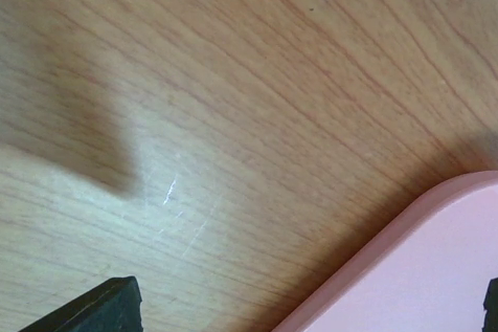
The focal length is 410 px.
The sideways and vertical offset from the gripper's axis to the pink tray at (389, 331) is 3.7 cm to the right and 8.9 cm down.
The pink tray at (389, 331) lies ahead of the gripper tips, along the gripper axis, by 7.1 cm.
